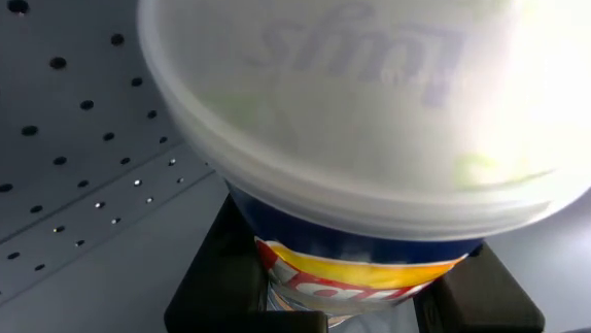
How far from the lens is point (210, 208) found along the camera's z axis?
0.852 feet

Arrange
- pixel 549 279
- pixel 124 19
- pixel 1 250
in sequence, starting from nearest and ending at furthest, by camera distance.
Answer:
pixel 124 19, pixel 1 250, pixel 549 279

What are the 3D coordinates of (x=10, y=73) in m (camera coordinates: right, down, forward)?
(-0.121, -0.040, 0.148)

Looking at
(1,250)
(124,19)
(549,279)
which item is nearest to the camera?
(124,19)

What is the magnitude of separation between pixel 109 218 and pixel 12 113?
0.318 feet

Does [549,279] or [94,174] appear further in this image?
[549,279]

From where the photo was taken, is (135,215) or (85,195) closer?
(85,195)

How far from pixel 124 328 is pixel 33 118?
135 millimetres

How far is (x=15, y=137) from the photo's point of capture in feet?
0.559

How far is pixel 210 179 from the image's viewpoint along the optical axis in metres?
0.271

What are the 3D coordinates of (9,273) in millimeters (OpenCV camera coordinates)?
(-176, 66, 214)

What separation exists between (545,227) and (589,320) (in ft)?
0.225

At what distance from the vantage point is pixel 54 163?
0.191 m

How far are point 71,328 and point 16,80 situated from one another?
0.500 ft

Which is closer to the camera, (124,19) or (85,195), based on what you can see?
(124,19)

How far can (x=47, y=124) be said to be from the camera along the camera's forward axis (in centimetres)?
17.1

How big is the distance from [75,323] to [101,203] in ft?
0.247

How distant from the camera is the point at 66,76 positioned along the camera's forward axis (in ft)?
0.517

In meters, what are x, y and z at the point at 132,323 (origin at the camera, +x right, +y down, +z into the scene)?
(-0.103, 0.099, 0.216)

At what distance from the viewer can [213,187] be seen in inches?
10.57

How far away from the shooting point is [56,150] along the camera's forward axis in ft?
0.606

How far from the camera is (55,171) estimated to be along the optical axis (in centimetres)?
19.6

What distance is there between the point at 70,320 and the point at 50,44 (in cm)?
16.8
